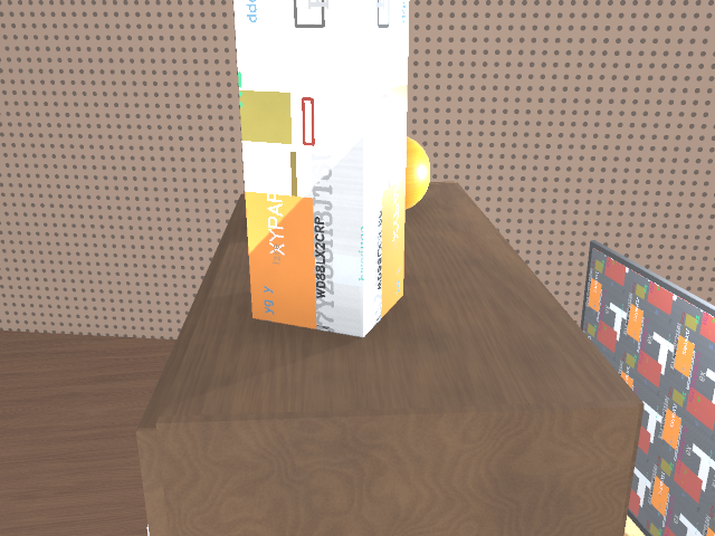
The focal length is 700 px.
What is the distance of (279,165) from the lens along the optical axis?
1.217ft

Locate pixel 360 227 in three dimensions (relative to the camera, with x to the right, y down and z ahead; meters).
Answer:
(0.001, -0.021, 0.364)

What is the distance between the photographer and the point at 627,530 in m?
1.178

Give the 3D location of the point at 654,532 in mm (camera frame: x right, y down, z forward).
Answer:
(405, 361, 946)

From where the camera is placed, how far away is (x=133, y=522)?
8.428 ft

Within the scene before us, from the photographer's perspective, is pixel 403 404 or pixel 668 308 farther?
pixel 668 308

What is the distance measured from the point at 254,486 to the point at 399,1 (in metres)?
0.256

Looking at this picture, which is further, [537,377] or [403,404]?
[537,377]

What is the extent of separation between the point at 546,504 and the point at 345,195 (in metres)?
0.181

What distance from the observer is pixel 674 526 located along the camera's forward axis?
0.902 meters

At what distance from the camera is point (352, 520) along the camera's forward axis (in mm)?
328

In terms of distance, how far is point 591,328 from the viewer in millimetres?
1064

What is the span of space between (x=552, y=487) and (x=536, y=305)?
130mm

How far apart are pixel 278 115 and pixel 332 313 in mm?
111

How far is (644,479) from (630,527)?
0.281 metres

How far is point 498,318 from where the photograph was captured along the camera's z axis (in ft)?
1.343

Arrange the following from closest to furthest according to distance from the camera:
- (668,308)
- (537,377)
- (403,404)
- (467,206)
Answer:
1. (403,404)
2. (537,377)
3. (467,206)
4. (668,308)

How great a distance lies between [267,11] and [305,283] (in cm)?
14.3

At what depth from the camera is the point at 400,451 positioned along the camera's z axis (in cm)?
31.6

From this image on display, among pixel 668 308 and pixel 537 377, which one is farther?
pixel 668 308

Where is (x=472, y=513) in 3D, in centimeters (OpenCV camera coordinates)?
(5.4, 11.6, 33.0)

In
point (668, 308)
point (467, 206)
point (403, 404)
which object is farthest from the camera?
point (668, 308)

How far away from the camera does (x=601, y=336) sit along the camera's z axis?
1.038 meters
